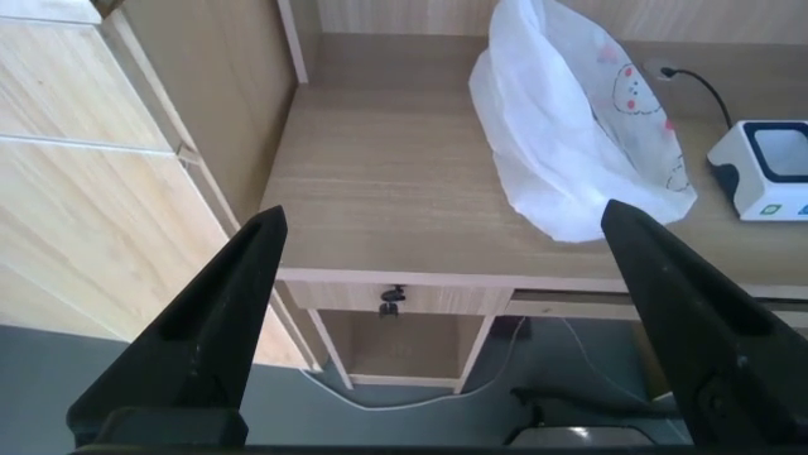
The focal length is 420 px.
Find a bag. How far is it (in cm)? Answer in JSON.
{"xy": [570, 120], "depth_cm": 46.0}
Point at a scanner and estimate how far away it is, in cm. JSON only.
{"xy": [764, 164], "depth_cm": 47.7}
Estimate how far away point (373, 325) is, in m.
1.045
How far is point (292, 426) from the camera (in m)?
1.036
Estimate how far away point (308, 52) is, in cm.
63.7
